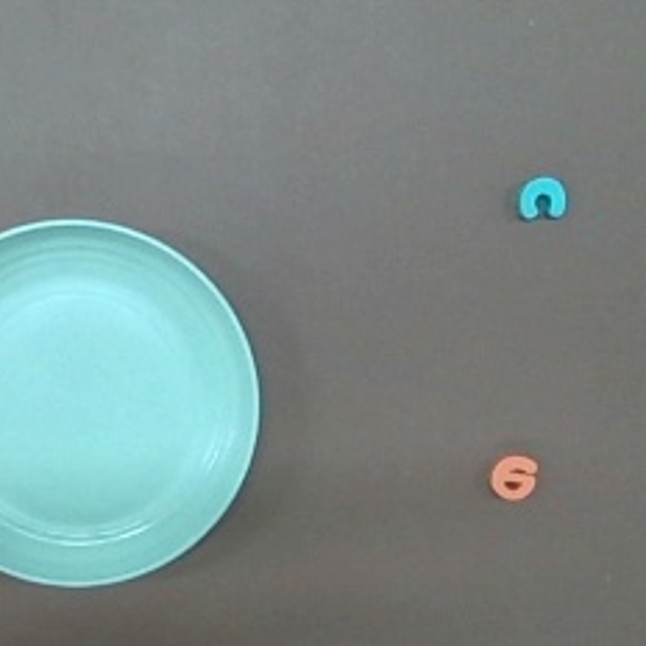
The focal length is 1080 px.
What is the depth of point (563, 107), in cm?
57.2
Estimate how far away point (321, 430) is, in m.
0.603
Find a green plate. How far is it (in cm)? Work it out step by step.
Position in the image: (71, 371)
Edges: (73, 221), (73, 586)
Apparent size = 586 − 221 = 365 px
Physical size ≈ 19.6 cm
Distance from the camera = focal length × physical size ÷ apparent size = 1080 × 19.6 ÷ 365 = 58.0 cm
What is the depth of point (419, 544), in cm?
61.6
